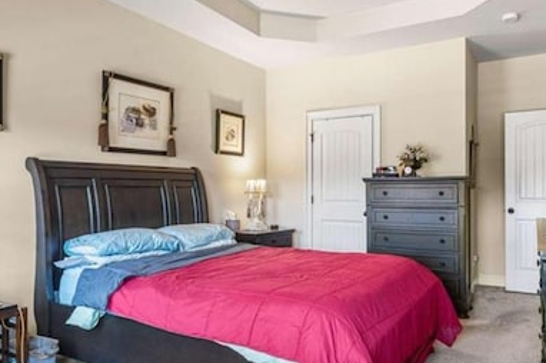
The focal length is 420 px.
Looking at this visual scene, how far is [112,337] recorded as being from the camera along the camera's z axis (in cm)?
263

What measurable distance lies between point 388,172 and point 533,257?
2.03 m

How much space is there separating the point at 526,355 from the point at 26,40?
423 cm

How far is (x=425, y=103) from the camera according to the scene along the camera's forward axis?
14.9 feet

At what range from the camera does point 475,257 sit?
4.95 metres

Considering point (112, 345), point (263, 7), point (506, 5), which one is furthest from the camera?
point (263, 7)

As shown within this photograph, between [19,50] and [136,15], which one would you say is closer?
[19,50]

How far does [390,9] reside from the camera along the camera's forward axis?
4.21 metres

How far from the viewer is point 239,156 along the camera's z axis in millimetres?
5109

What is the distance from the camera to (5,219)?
296 cm

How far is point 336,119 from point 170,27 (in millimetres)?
2092

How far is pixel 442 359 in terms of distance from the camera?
2.97 metres

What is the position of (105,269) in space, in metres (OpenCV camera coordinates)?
(-1.04, 0.55, 2.71)

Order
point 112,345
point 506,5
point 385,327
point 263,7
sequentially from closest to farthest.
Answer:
point 385,327 < point 112,345 < point 506,5 < point 263,7

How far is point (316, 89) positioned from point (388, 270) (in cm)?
316

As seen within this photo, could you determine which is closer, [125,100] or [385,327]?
[385,327]

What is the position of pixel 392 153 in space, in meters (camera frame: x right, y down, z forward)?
(1.36, -0.31, 4.73)

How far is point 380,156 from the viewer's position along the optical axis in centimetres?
480

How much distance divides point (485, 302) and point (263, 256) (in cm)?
275

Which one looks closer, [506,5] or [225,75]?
[506,5]

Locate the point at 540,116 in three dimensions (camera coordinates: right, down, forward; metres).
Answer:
(3.12, -0.75, 4.75)

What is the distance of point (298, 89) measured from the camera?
5385 millimetres

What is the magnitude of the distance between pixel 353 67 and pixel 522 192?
2.47m
